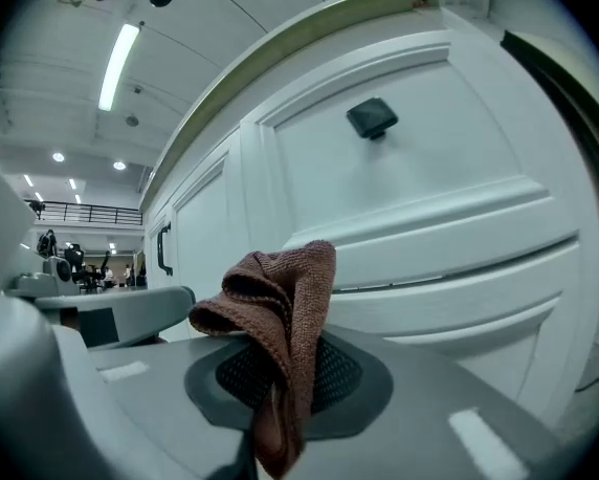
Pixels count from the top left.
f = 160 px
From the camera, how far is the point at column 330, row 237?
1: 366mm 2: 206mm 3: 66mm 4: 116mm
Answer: 4
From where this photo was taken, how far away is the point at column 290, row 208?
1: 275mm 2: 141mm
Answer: 2
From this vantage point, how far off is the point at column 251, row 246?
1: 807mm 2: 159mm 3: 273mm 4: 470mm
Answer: 2
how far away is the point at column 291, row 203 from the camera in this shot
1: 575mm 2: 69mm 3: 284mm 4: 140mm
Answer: 4
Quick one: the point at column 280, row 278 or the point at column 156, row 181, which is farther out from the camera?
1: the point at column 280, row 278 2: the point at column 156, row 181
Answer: 2
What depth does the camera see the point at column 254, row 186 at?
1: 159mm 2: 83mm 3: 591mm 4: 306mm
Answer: 1
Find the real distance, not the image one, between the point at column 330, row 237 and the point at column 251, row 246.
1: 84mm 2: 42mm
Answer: 1
